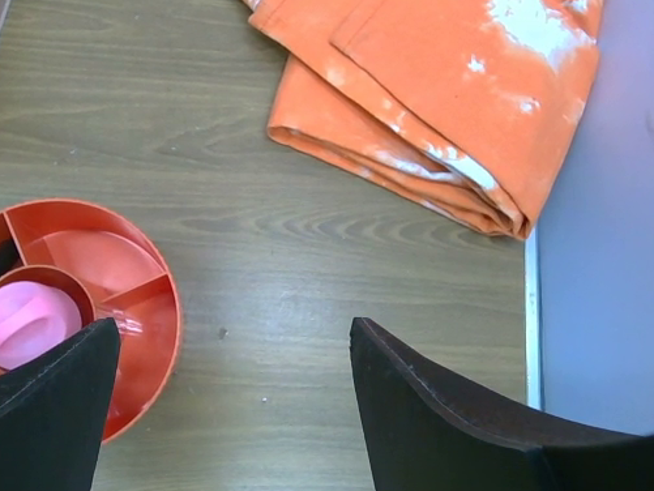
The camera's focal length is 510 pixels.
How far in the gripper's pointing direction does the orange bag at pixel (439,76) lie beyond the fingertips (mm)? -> Roughly 290 mm
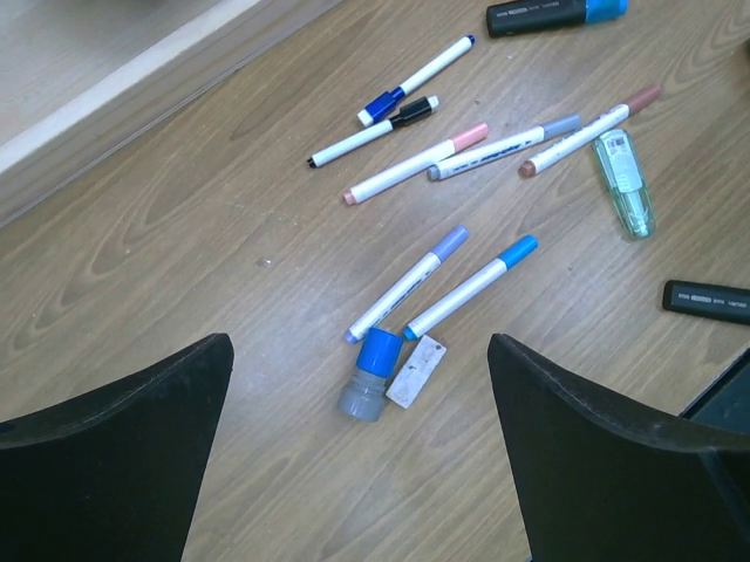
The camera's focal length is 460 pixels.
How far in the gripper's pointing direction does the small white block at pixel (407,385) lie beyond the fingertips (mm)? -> Roughly 81 mm
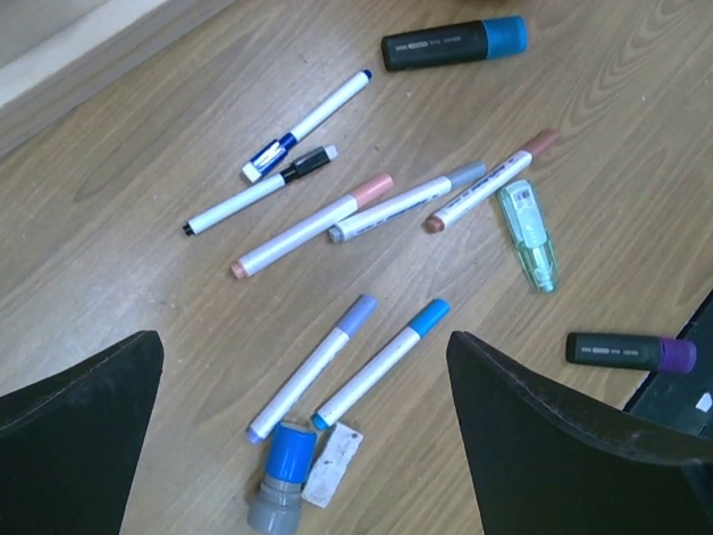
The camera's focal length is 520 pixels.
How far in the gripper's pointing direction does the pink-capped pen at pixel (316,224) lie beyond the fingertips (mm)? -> Roughly 166 mm
